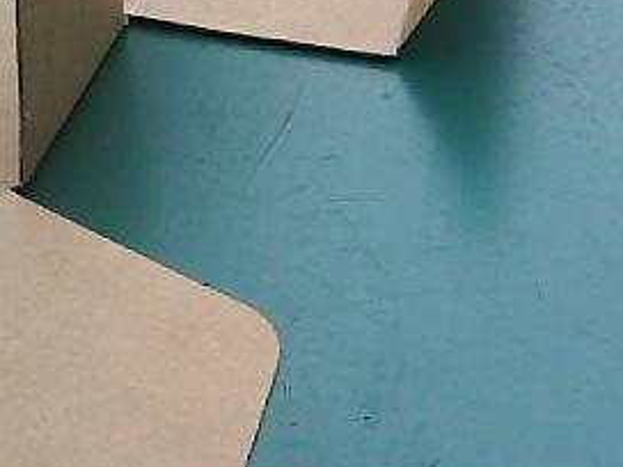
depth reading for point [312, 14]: 0.440 m.
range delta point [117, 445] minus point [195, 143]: -0.086 m.
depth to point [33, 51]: 0.350 m.
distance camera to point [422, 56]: 0.422 m.
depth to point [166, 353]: 0.326 m.
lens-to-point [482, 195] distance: 0.371 m.
